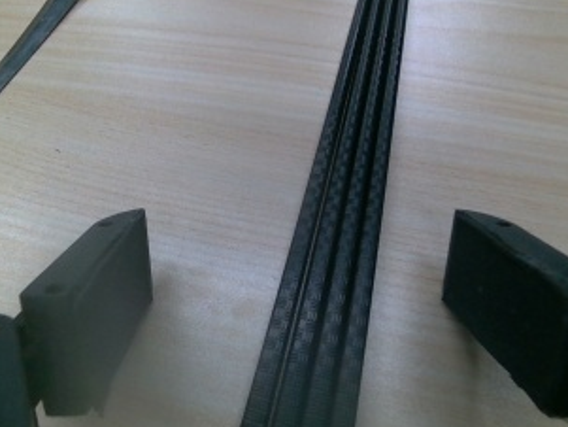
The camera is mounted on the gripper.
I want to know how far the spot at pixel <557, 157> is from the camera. It's 13.1 centimetres away.
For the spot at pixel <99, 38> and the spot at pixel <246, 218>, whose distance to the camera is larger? I'd go with the spot at pixel <99, 38>.
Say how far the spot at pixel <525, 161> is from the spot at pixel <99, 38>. Approximately 15.4 centimetres.
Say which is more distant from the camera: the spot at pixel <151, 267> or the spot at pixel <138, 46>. Looks like the spot at pixel <138, 46>.
